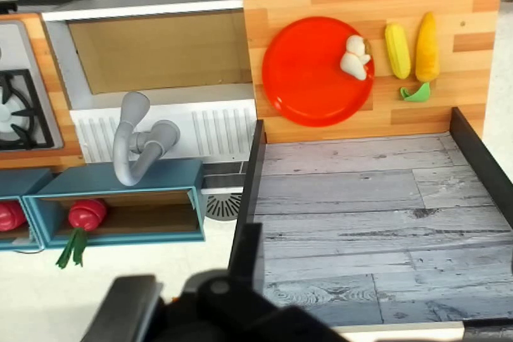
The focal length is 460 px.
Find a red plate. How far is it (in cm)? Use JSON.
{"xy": [316, 95], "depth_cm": 76.0}
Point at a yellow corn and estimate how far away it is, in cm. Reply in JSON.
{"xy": [426, 41], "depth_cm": 70.7}
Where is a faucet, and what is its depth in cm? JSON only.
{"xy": [150, 144], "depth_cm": 72.2}
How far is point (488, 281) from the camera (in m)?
0.480
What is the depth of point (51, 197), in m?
0.729
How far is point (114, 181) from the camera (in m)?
0.734
